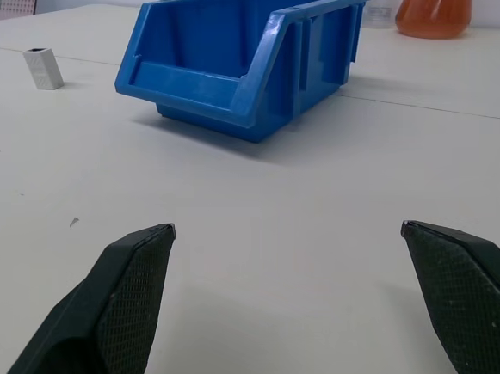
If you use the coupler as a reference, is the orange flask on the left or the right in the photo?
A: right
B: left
A

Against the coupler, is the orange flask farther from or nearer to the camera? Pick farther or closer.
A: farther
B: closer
A

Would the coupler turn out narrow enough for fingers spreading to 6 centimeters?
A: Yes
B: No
A

